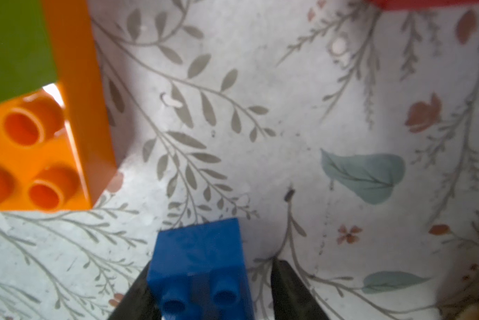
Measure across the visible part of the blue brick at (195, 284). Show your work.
True size ≈ 3.1 cm
Endpoints: (151, 292), (247, 276)
Apparent size = sqrt((247 - 151)^2 + (292 - 276)^2) = 97 px
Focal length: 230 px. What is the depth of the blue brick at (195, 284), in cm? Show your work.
Depth = focal length * true size / apparent size = 230 * 3.1 / 97 = 7.4 cm
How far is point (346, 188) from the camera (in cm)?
8.6
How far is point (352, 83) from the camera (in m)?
0.071
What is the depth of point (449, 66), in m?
0.070
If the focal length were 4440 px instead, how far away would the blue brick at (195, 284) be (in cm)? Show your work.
Depth = focal length * true size / apparent size = 4440 * 3.1 / 97 = 141.9 cm
